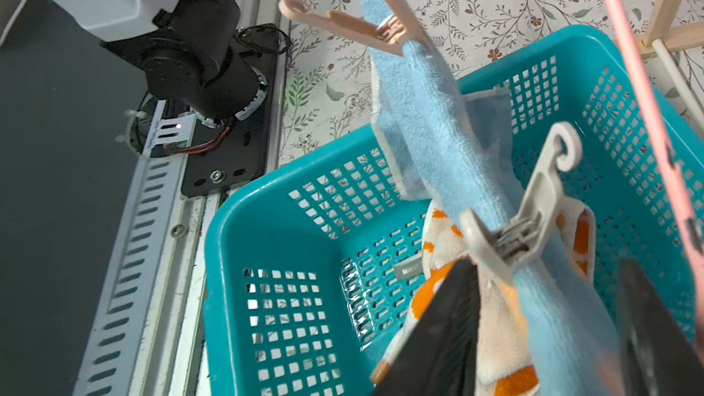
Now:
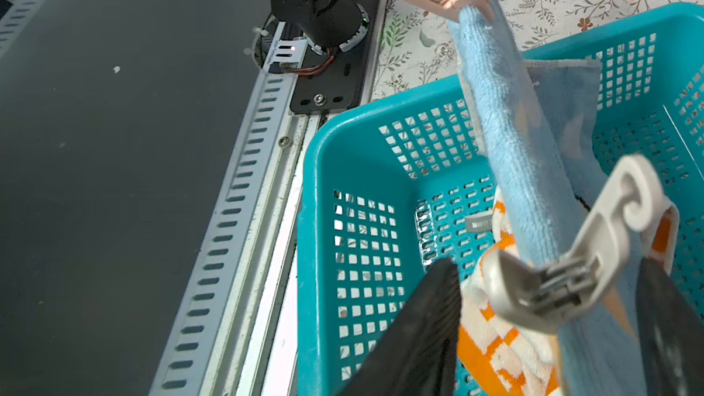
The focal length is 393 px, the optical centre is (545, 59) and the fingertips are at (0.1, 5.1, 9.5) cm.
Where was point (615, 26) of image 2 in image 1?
[522, 53]
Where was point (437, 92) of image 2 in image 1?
[351, 144]
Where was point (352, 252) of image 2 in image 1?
[272, 329]
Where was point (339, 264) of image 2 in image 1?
[258, 345]
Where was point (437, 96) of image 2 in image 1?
[351, 149]
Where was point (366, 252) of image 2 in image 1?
[288, 326]
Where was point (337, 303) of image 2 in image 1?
[259, 387]
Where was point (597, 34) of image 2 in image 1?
[507, 62]
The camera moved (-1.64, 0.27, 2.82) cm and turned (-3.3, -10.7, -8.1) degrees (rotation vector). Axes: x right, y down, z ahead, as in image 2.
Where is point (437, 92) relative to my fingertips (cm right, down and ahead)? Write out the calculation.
In image 1: (351, 144)
Lens distortion: small, but non-square pixels can throw off triangulation
Estimated depth: about 31.6 cm
Right of the camera: about -8.7 cm
Down from the camera: about 2.5 cm
Offset = (right, down, depth) - fingertips = (-8.7, 2.5, 31.6) - (0.1, 5.1, 9.5) = (-8.8, -2.6, 22.1) cm
Between the fingers? no
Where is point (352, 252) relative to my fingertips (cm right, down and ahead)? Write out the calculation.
In image 1: (272, 329)
Lens distortion: small, but non-square pixels can throw off triangulation
Estimated depth: about 28.6 cm
Right of the camera: about -14.1 cm
Down from the camera: about 13.1 cm
Offset = (right, down, depth) - fingertips = (-14.1, 13.1, 28.6) - (0.1, 5.1, 9.5) = (-14.2, 8.0, 19.1) cm
Between the fingers? no
